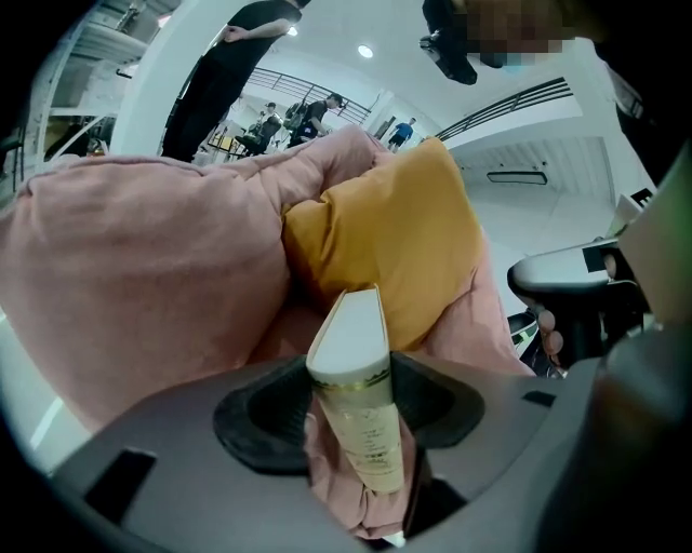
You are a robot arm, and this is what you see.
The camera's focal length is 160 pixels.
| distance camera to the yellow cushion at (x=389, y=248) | 223mm |
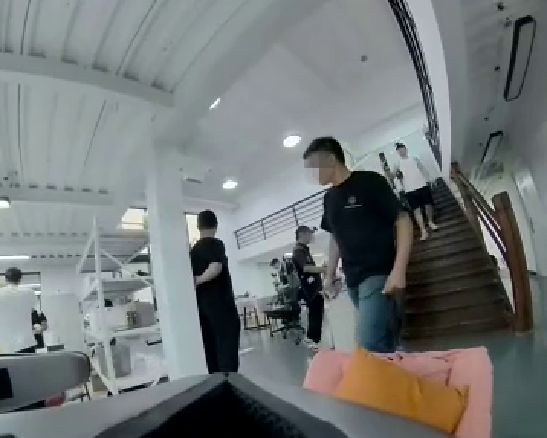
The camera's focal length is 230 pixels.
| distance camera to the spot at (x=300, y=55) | 4486mm |
